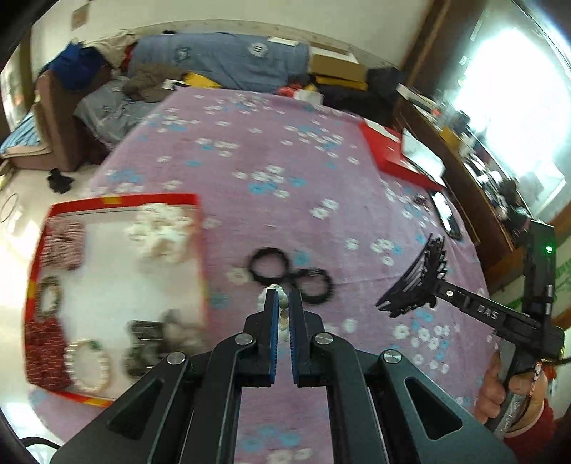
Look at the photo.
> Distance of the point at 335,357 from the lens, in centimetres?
6.7 cm
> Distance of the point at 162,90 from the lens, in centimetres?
109.3 cm
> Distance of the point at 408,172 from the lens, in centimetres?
48.6 cm
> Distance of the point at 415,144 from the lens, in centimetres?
56.8 cm
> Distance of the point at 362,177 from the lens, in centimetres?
45.3 cm
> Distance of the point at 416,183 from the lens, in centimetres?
50.8 cm
